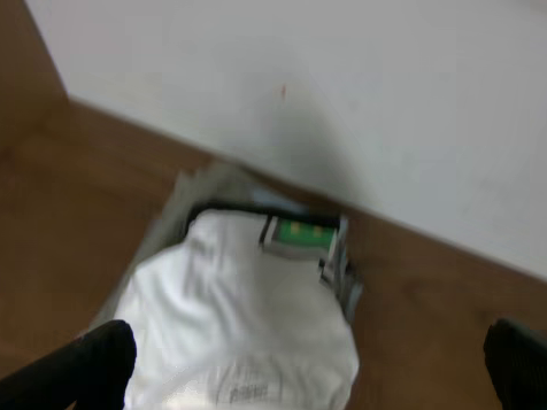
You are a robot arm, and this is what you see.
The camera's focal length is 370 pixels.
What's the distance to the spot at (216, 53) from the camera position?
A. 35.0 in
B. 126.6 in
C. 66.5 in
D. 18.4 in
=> D
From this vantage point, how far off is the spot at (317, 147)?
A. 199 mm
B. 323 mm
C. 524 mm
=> C
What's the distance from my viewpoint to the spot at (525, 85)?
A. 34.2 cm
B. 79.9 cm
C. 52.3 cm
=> A
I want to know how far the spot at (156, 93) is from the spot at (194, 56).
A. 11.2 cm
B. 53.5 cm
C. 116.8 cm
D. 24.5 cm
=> A
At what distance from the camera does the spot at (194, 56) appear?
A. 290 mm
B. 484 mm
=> B
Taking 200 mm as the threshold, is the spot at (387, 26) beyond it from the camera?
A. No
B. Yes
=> B
